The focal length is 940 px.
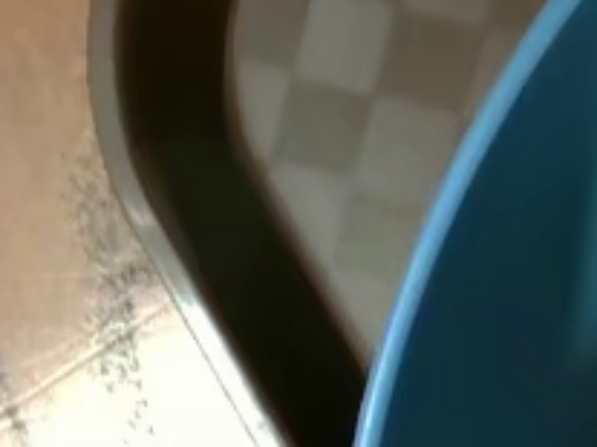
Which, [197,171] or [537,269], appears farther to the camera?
[197,171]

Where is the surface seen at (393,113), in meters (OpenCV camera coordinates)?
(0.013, -0.015, 0.128)

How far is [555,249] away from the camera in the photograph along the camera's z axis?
98mm

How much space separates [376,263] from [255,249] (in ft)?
0.059

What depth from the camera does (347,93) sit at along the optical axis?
0.425 ft

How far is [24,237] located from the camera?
15.0 centimetres

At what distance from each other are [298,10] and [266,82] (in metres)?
0.011

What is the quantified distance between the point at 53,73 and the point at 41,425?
0.056 m

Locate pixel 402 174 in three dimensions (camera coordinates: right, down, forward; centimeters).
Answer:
(1.4, -0.7, 12.9)

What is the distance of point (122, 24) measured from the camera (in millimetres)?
130

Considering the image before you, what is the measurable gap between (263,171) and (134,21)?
0.027 meters

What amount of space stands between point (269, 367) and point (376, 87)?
4.3 cm

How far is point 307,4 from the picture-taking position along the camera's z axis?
5.14 inches

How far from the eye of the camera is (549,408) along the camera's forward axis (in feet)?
0.338

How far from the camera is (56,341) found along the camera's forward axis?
0.494 ft

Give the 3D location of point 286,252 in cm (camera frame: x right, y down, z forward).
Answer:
(-0.2, 0.4, 13.5)

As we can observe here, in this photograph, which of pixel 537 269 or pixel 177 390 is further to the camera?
pixel 177 390

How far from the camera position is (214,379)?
144 mm

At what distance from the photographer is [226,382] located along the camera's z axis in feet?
0.454

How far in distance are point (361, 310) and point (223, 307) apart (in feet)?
0.068

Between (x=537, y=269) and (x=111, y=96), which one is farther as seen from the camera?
(x=111, y=96)
